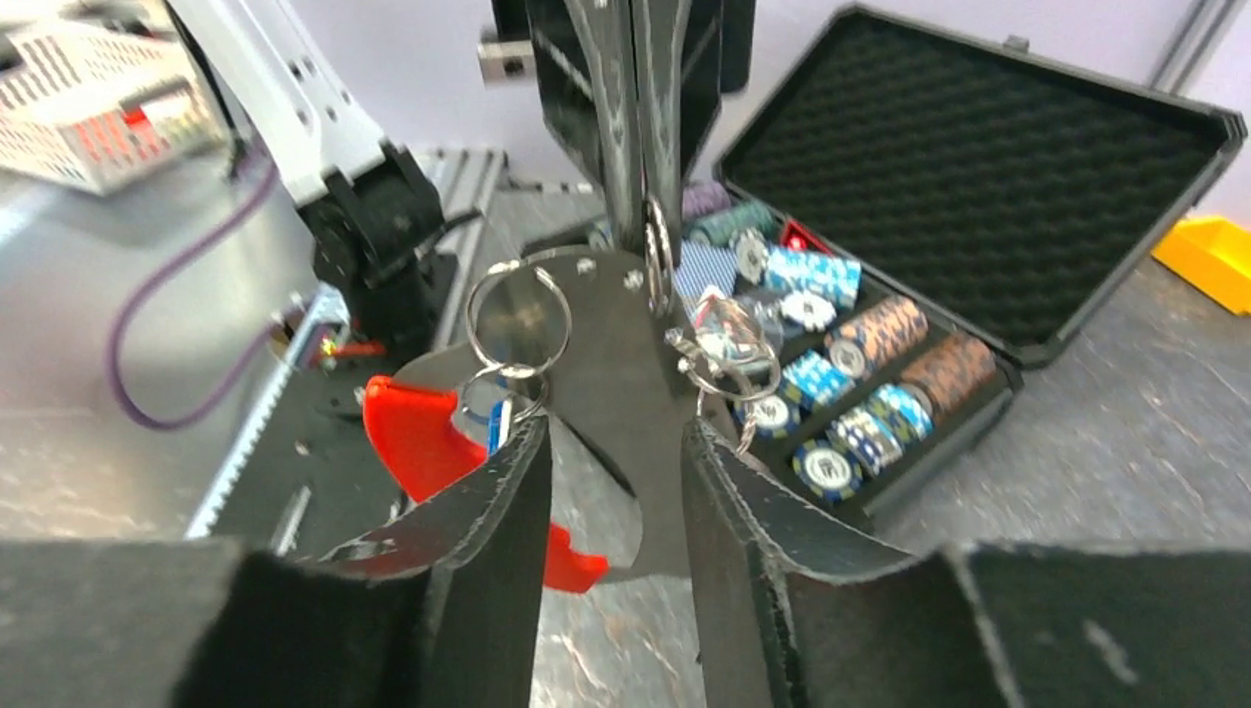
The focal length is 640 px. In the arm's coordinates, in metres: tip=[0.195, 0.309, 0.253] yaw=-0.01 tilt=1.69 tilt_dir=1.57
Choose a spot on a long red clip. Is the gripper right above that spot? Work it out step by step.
Long red clip: at (428, 456)
Spot straight below the gripper: (615, 427)
Error right in the picture ≈ -0.045 m
Error up in the picture ≈ -0.003 m
Picture right, in the arm's axes = (cos(yaw), sin(yaw)) = (cos(-0.01), sin(-0.01)) = (1.000, -0.010)
Picture up, in the arm's axes = (-sin(yaw), cos(yaw)) = (0.010, 1.000)
Move = error right × picture right + error up × picture up = -0.045 × (1.000, -0.010) + (-0.003) × (0.010, 1.000) = (-0.045, -0.003) m
Goal = tip + move = (0.195, 0.309) + (-0.045, -0.003) = (0.150, 0.306) m
Length of the move = √((-0.045)² + (-0.003)²) = 0.045 m
Lined up (within 0.02 m)? 0.045 ≥ 0.02, so no
